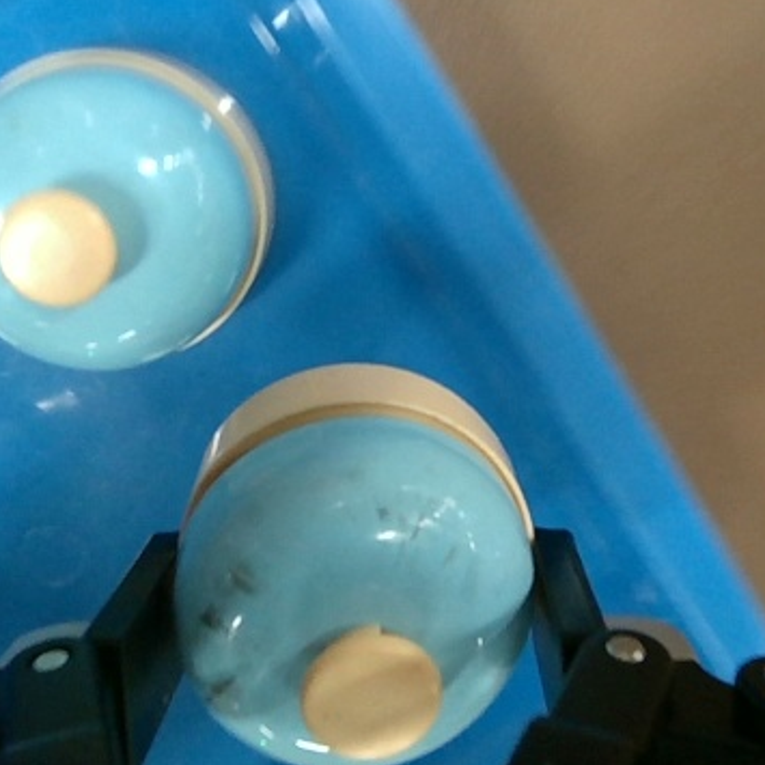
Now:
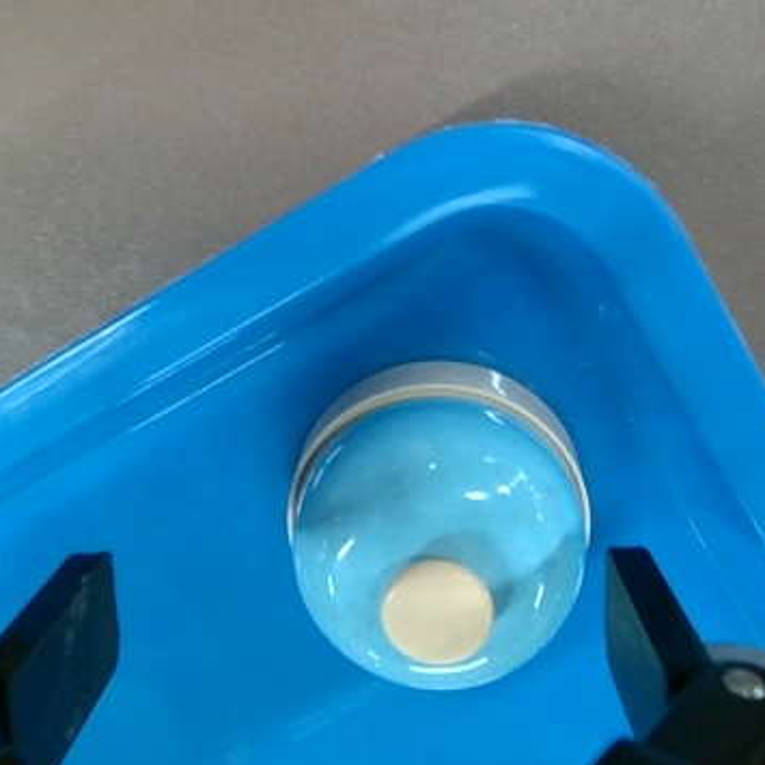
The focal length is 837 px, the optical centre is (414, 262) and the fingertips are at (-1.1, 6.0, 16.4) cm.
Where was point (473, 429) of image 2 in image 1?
[144, 99]
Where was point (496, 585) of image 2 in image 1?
[127, 241]
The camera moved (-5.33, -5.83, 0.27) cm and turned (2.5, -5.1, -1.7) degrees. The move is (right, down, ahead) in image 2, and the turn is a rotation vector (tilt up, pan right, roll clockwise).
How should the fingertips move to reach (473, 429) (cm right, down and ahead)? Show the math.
Same point in image 1: (144, 99)
Lens distortion: small
Without the rotation = (144, 99) rotated by (-2.5, 5.1, 1.7) degrees = (230, 133)
Parallax in y = 133 - 429 = -296 px
Pixels from centre = 133 - 262 = -129 px
Depth = (focal length · move down - pixels from centre · move ahead) / parallax = (837 · (-5.83) - (-129) · 0.27) / (-296) = (-4879.71 - (-34.83)) / (-296) = -4844.88 / (-296) = 16.4 cm
Right of the camera = (x - centre x) · depth / focal length = (473 - 414) · 16.4 / 837 = 1.2 cm
Down from the camera = (y - centre y) · depth / focal length = (429 - 262) · 16.4 / 837 = 3.3 cm
Offset = (right, down, depth) - fingertips = (1.2, 3.3, 16.4) - (-1.1, 6.0, 16.4) = (2.3, -2.7, 0.0) cm
Between the fingers? no
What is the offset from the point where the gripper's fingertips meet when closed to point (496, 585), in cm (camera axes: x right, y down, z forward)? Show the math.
Same point in image 1: (127, 241)
Lens distortion: small
Without the rotation = (127, 241) rotated by (-2.5, 5.1, 1.7) degrees = (208, 270)
Parallax in y = 270 - 585 = -315 px
Pixels from centre = 270 - 262 = 8 px
Depth = (focal length · move down - pixels from centre · move ahead) / parallax = (837 · (-5.83) - 8 · 0.27) / (-315) = (-4879.71 - 2.16) / (-315) = -4881.87 / (-315) = 15.5 cm
Right of the camera = (x - centre x) · depth / focal length = (496 - 414) · 15.5 / 837 = 1.5 cm
Down from the camera = (y - centre y) · depth / focal length = (585 - 262) · 15.5 / 837 = 6.0 cm
Offset = (right, down, depth) - fingertips = (1.5, 6.0, 15.5) - (-1.1, 6.0, 16.4) = (2.6, 0.0, -0.9) cm
Between the fingers? maybe
